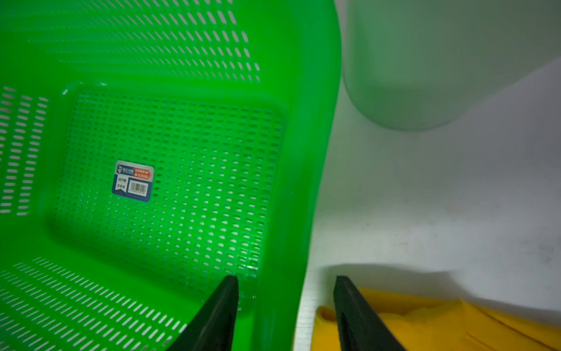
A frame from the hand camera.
### In the end effector's frame, what is the left/right and up/down move toward the yellow t-shirt at pixel [425, 322] in cm?
8.8 centimeters to the right and 4.2 centimeters down

### Report the distance the yellow t-shirt at pixel [425, 322] lies ahead of the fingertips along the gripper's heading. I need it in cm.
0.9 centimeters

